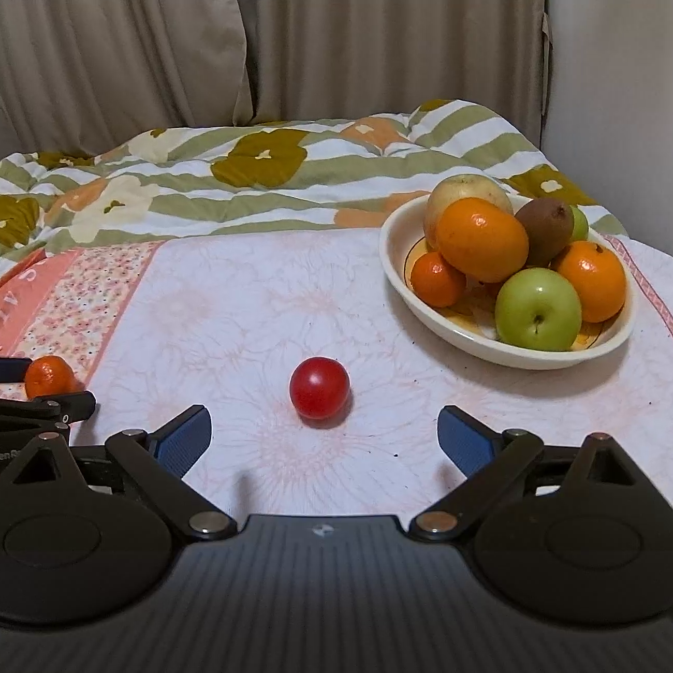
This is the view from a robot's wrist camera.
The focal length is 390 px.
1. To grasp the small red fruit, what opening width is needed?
0.03 m
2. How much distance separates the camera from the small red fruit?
0.20 m
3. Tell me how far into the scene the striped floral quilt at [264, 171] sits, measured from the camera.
0.86 m
